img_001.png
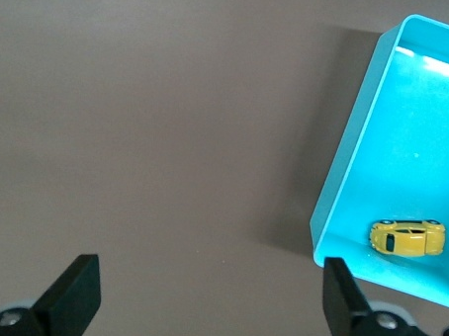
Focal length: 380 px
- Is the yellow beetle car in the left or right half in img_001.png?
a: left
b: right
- b: right
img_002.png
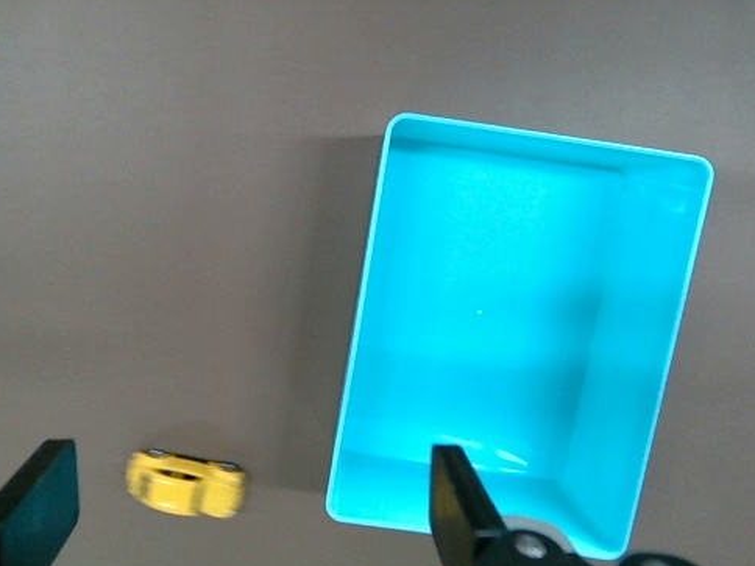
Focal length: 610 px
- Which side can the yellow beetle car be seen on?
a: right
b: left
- b: left
